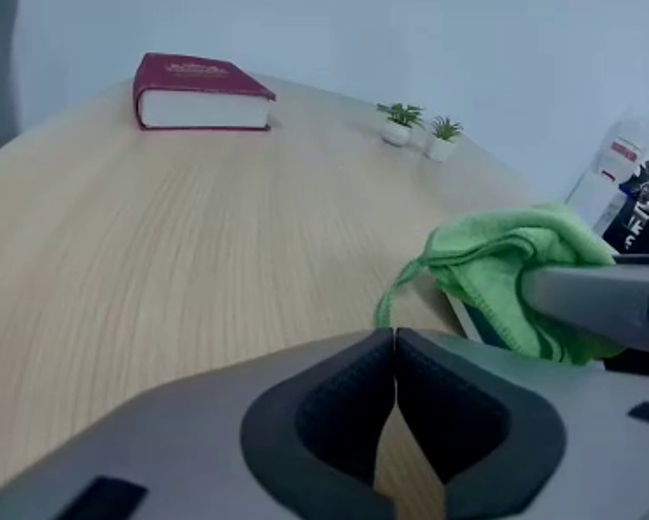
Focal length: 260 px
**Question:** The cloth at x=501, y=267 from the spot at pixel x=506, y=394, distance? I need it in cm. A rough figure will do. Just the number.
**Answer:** 9

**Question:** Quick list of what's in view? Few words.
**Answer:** Red book, two potted plants, green cloth, table, grippers

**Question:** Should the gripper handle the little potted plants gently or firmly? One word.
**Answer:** Gently

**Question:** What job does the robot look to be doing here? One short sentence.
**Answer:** It seems to be wiping or tidying the table with a green cloth.

